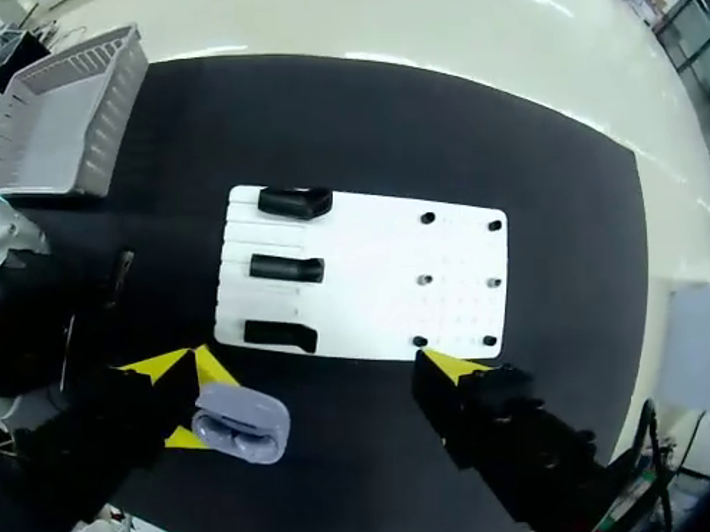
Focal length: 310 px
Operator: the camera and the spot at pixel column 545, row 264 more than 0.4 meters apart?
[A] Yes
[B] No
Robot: B
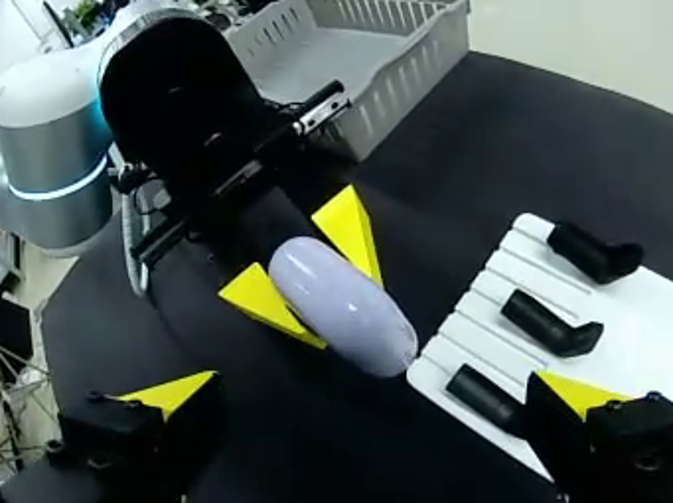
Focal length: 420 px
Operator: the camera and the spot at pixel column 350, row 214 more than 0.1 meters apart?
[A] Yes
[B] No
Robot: A
